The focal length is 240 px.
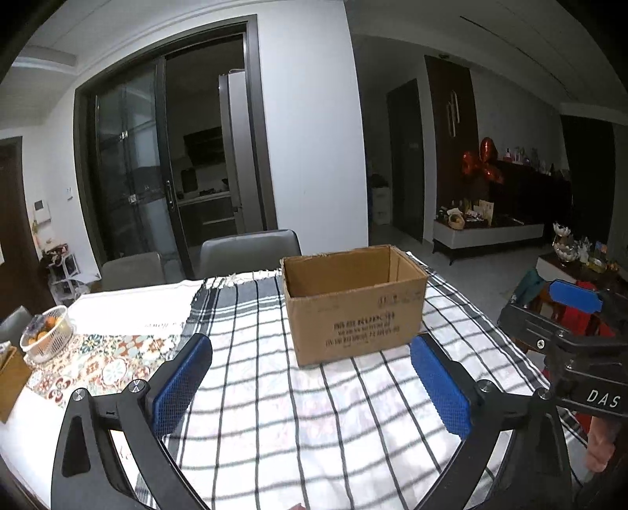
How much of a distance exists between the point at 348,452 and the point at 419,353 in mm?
255

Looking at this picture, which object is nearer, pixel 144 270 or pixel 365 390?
pixel 365 390

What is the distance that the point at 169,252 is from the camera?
161.0 centimetres

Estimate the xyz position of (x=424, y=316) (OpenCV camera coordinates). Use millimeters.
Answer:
(255, 113, 495)

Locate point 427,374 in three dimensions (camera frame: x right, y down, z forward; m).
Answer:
(0.052, 0.048, 0.092)

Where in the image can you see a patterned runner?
[110,353]

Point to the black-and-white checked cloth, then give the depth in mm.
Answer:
(274, 411), 323 mm

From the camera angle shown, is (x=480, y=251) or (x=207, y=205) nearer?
(x=480, y=251)

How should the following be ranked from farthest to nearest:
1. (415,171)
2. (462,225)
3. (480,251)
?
(415,171) > (480,251) > (462,225)

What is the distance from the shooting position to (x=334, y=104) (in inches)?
48.59

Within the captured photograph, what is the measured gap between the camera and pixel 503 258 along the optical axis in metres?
2.24

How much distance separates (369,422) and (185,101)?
162.75 inches

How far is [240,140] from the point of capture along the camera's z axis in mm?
1411

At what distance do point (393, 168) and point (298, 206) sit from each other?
97.86 inches

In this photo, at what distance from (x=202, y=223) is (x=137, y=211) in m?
1.94

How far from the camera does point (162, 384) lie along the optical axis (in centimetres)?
7.0

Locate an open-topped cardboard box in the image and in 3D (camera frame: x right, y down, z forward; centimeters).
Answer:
(353, 309), at (6.5, 6.6, 36.2)

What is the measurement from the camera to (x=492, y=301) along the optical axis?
62.56 inches

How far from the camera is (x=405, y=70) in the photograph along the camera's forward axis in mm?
2105

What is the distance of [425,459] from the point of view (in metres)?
0.21
